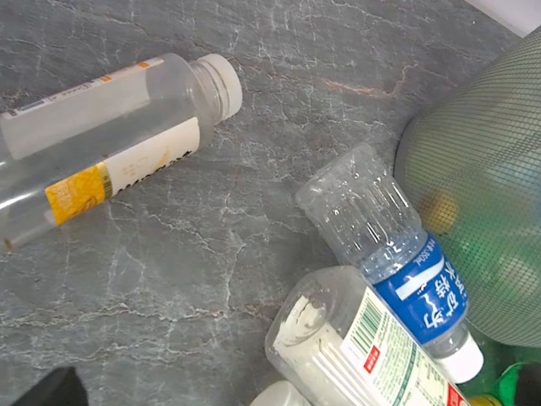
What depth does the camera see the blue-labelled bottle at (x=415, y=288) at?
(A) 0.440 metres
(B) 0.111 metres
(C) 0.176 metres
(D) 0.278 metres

D

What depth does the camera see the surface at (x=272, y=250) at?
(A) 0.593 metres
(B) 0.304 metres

B

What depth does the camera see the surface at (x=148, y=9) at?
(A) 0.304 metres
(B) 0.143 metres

A

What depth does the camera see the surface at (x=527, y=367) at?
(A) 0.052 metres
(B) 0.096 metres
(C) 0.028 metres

B

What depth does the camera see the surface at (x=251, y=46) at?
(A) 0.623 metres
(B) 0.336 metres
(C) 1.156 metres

B

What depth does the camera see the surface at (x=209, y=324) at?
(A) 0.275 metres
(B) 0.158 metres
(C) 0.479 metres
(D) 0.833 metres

A

